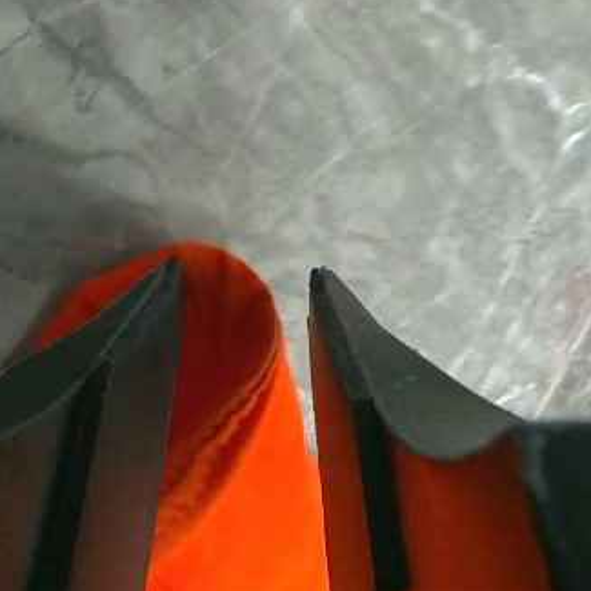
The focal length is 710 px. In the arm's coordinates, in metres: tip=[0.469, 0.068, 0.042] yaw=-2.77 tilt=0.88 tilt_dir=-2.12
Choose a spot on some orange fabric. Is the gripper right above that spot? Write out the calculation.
Orange fabric: pixel (240, 564)
Going straight down, the gripper lands at: (172, 242)
Offset right in the picture ≈ -0.001 m
Offset up in the picture ≈ -0.082 m
Picture right, in the arm's axes = (cos(yaw), sin(yaw)) = (cos(-2.77), sin(-2.77)) = (-0.932, -0.363)
Picture up, in the arm's axes = (-sin(yaw), cos(yaw)) = (0.363, -0.932)
Move = offset right × picture right + offset up × picture up = -0.001 × (-0.932, -0.363) + (-0.082) × (0.363, -0.932) = (-0.029, 0.077) m
Goal = tip + move = (0.469, 0.068) + (-0.029, 0.077) = (0.440, 0.145) m
Distance to move = √((-0.029)² + 0.077²) = 0.082 m
Lined up (within 0.02 m)? 0.082 ≥ 0.02, so no
